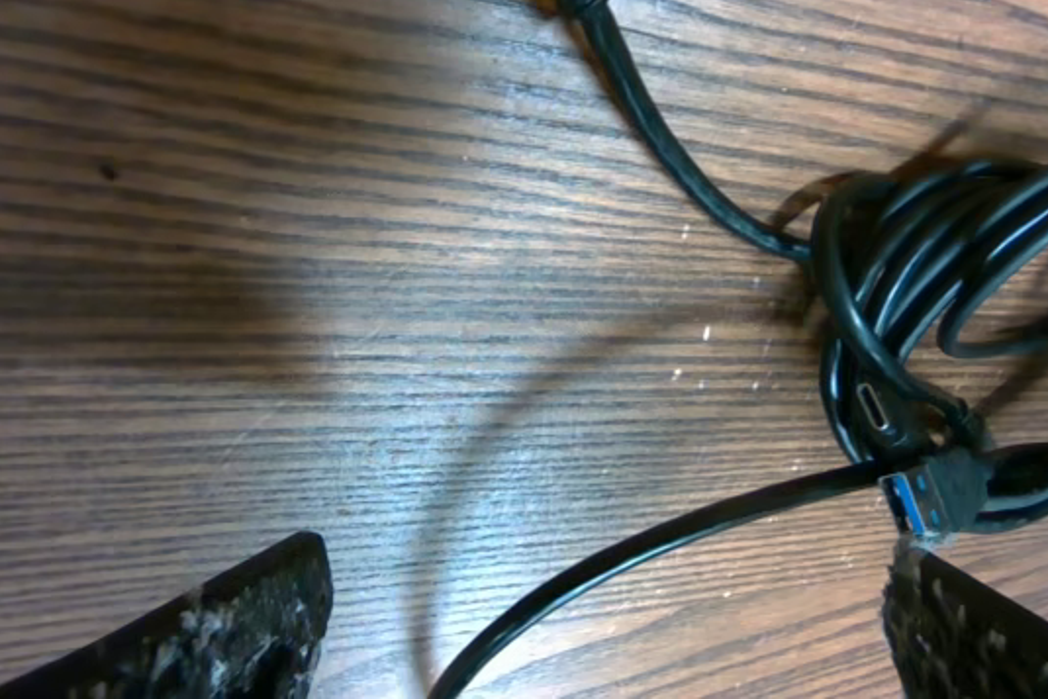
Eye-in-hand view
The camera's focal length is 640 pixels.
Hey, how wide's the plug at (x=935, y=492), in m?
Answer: The plug at (x=935, y=492): about 0.017 m.
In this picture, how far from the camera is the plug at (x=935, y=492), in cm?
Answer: It's about 12.6 cm away.
